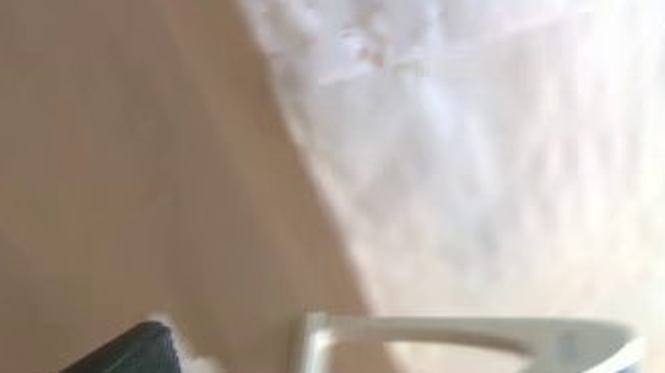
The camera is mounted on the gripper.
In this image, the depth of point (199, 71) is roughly 510 millimeters.
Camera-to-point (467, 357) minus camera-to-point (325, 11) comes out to 333 millimeters.
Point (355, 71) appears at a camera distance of 660 millimeters.
